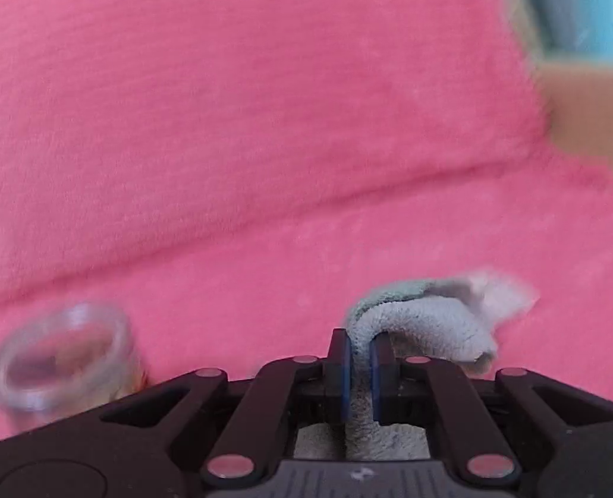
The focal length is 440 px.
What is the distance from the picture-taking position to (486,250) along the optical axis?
407mm

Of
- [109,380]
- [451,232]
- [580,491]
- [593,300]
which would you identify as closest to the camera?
[580,491]

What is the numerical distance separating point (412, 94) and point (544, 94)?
0.25 meters

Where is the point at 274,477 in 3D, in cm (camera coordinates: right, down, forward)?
(-0.5, 3.2, 5.8)

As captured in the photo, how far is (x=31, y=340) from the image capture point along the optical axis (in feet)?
0.76

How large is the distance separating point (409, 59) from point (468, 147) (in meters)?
0.16

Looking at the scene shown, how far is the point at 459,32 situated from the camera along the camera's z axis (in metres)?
0.61

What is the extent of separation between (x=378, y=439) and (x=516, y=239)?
36.3cm

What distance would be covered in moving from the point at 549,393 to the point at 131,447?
0.262 feet

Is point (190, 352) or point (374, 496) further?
point (190, 352)

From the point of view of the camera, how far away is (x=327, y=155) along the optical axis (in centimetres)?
59.3

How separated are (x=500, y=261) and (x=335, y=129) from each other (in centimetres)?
30.3

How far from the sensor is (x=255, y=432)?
2.82 inches

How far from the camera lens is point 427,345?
13.8 cm

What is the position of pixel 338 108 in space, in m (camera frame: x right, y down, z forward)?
(0.040, -0.190, 0.586)

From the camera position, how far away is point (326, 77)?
57.6 cm

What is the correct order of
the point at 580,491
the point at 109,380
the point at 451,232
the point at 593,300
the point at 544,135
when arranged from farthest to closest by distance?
the point at 544,135 > the point at 451,232 > the point at 593,300 > the point at 109,380 > the point at 580,491

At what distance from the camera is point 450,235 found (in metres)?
0.46

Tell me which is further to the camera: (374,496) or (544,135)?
(544,135)

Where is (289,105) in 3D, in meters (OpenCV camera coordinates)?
(-0.024, -0.188, 0.571)

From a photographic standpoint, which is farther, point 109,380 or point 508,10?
point 508,10

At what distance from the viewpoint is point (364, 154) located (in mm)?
602

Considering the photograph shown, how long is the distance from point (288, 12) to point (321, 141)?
186 mm
